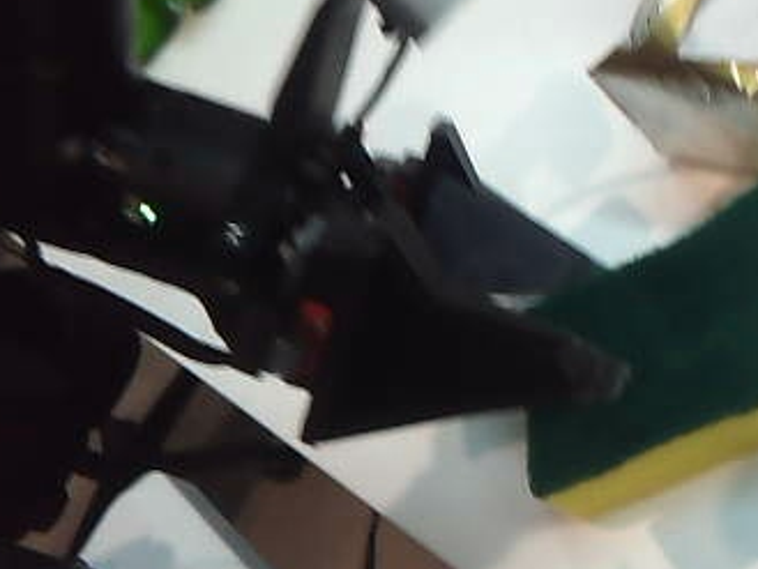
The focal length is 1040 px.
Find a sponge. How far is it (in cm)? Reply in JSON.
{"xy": [733, 328], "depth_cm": 29.3}
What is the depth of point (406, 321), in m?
0.264
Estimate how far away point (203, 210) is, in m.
0.279
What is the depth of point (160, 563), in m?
0.504
